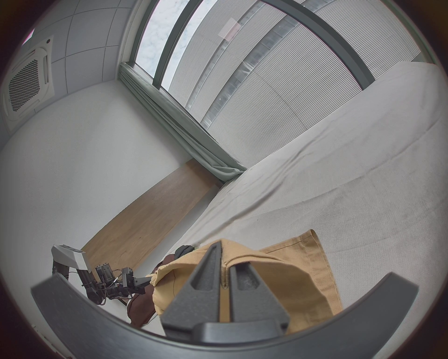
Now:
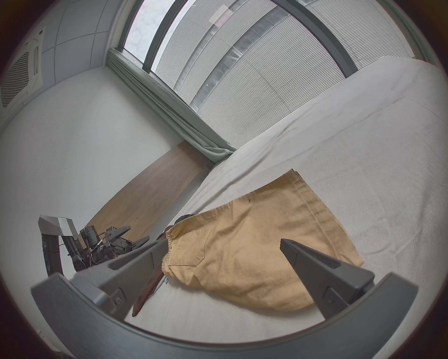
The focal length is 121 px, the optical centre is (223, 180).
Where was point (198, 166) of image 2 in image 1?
[206, 185]
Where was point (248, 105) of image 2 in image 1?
[259, 123]
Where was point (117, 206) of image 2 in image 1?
[121, 223]
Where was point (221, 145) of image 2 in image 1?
[231, 164]
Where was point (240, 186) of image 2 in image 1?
[245, 225]
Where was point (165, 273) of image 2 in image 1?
[157, 312]
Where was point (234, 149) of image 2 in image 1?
[245, 169]
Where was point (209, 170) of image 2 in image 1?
[217, 190]
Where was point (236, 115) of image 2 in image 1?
[246, 133]
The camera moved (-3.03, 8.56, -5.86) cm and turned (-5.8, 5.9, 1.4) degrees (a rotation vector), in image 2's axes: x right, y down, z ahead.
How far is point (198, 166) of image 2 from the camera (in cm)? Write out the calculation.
Match in image 1: (206, 185)
Lens distortion: small
Without the rotation = (206, 185) rotated by (5.8, -5.9, -1.4) degrees = (193, 173)
Disparity in y = 173 - 166 = 7 px, too small to triangulate
Depth by eye ≈ 132.2 cm
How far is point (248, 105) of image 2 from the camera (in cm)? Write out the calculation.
Match in image 1: (259, 123)
Lens distortion: too large to triangulate
Depth by eye ≈ 95.0 cm
